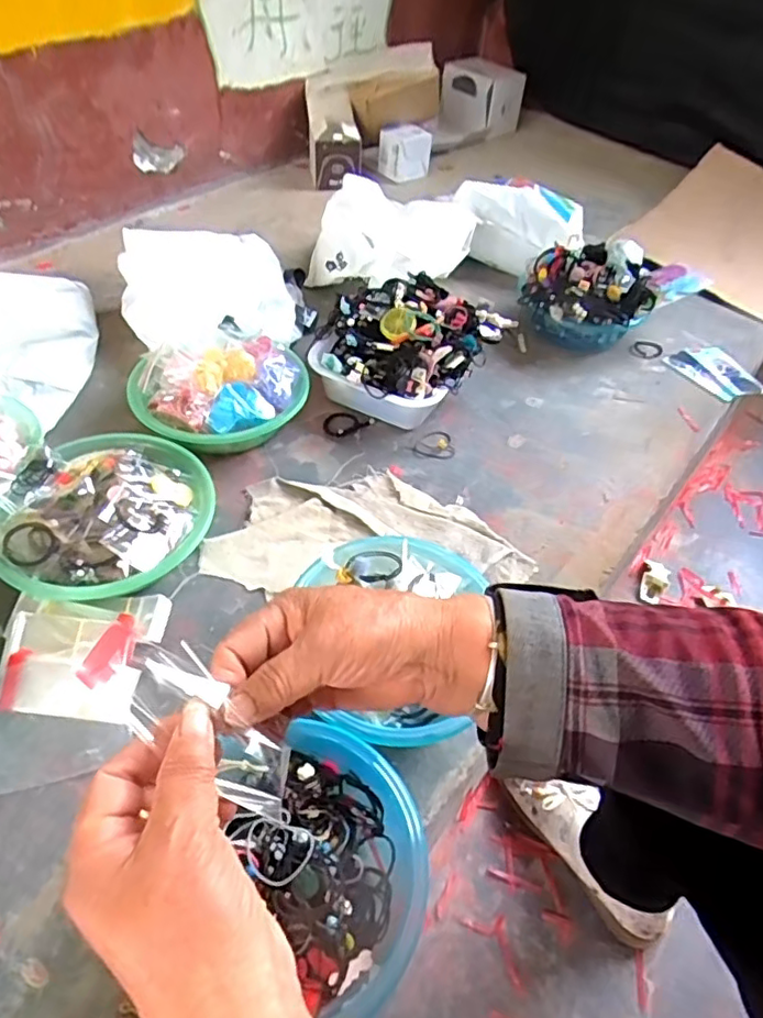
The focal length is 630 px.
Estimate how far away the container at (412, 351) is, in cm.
95.3
